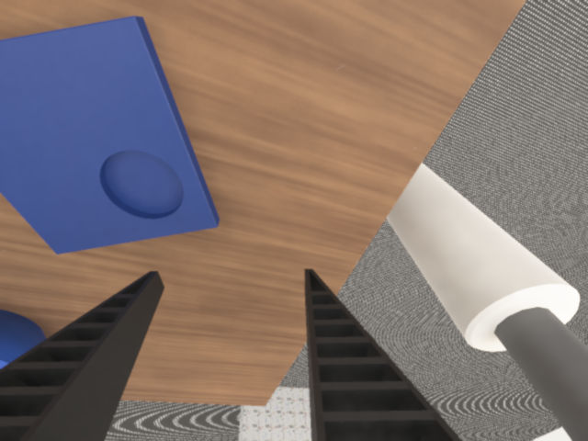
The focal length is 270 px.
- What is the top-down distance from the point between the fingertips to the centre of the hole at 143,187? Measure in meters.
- 0.055 m.
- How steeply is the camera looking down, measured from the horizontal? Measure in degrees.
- 55 degrees.
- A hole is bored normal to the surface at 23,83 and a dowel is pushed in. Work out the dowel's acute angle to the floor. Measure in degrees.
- 90 degrees.
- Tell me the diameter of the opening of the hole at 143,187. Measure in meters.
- 0.039 m.
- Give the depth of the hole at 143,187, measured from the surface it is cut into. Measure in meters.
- 0.005 m.
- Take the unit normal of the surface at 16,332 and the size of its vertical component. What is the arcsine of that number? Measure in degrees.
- 33 degrees.
